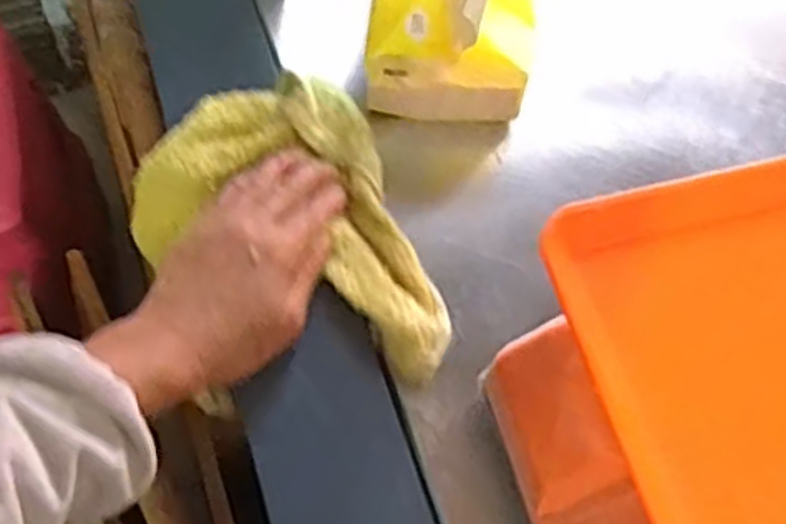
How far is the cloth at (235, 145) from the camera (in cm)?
52.0
